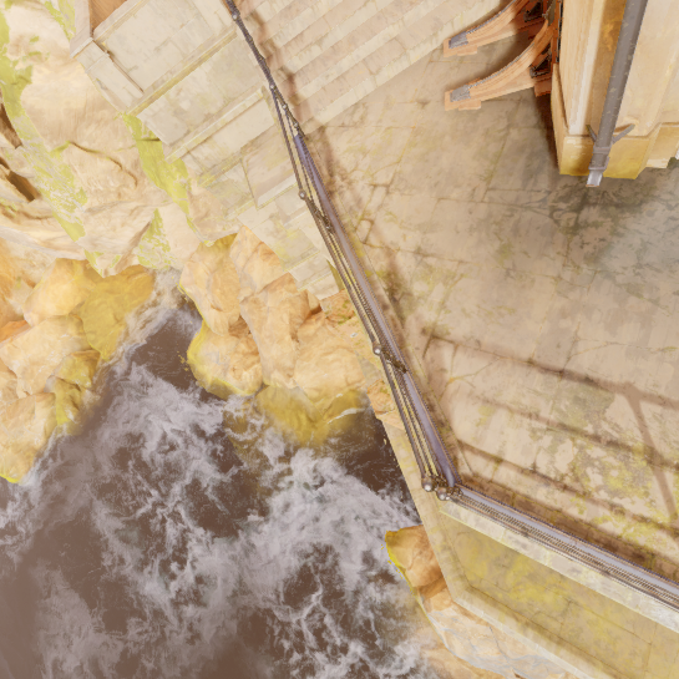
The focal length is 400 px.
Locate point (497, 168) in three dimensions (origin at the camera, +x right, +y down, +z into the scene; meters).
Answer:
(1.98, -2.15, 5.01)

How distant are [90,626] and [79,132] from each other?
726 inches

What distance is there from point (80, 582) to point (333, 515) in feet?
39.0

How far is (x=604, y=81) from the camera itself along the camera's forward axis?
3.50 meters

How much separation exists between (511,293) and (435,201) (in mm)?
1635

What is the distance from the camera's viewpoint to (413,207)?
5325mm

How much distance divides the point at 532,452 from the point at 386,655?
1102cm

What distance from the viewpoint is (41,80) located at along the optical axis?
11.5m

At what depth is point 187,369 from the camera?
58.9 feet

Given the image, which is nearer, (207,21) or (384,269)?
(384,269)

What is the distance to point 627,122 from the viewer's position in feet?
12.4

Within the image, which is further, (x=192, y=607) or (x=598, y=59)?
(x=192, y=607)

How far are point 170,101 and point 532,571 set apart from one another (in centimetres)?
1152

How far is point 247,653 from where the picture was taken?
13.1 meters

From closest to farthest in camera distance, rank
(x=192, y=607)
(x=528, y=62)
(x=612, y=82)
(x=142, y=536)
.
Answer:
(x=612, y=82) → (x=528, y=62) → (x=192, y=607) → (x=142, y=536)

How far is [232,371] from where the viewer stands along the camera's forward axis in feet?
49.0

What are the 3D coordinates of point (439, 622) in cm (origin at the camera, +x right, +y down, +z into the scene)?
(240, 684, 995)

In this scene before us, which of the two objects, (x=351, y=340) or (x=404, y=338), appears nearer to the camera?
(x=404, y=338)

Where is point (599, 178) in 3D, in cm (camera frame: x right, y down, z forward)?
(265, -165, 411)

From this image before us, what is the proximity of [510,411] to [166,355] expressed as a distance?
1771 centimetres

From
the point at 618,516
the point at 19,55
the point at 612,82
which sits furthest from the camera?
the point at 19,55

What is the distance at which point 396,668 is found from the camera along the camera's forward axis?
11441 mm

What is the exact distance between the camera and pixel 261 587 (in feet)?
44.7
